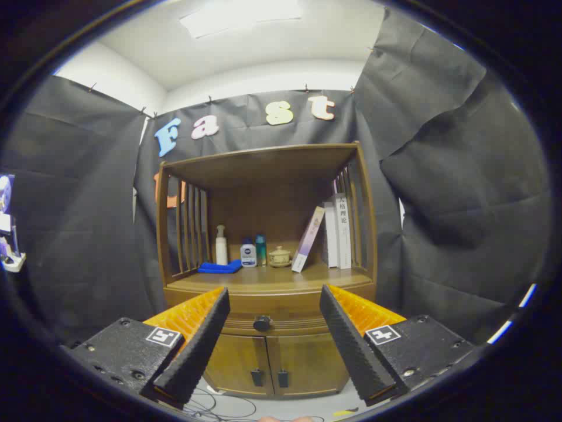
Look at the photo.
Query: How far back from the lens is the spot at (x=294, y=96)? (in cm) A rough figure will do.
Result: It's 133 cm away.
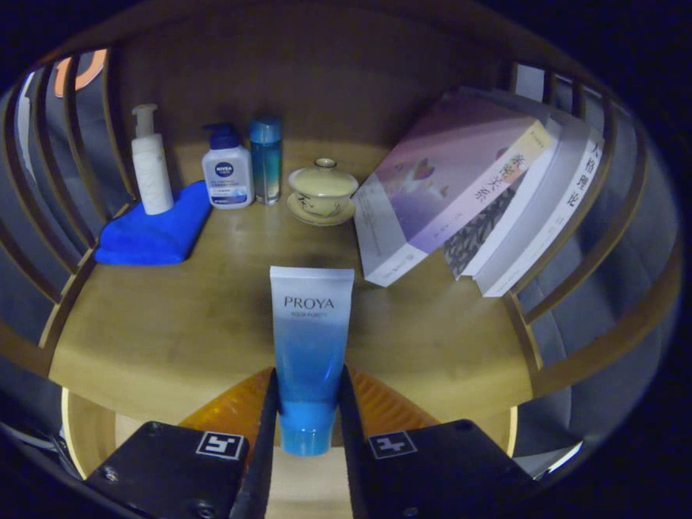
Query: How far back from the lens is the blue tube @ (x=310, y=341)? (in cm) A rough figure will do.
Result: It's 12 cm away.
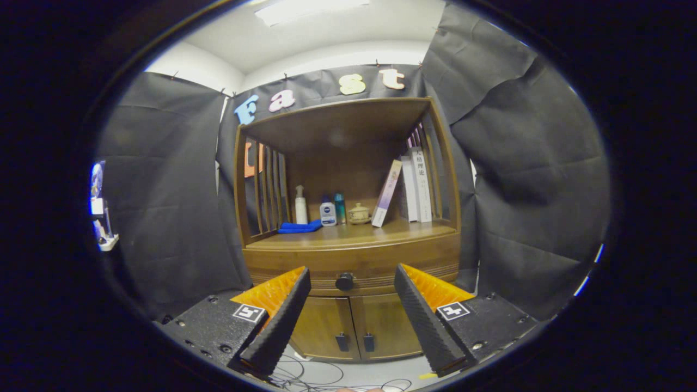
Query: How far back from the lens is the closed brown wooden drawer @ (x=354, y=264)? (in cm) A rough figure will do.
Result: It's 35 cm away.
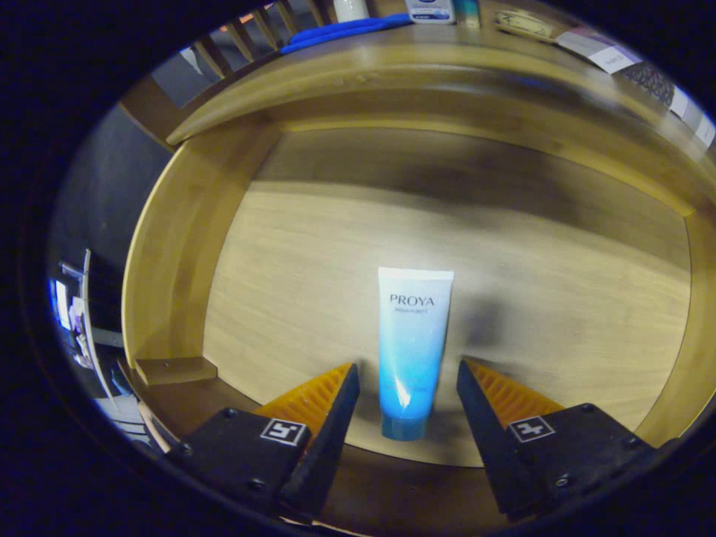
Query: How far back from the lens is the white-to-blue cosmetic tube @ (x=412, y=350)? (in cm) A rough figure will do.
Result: It's 13 cm away.
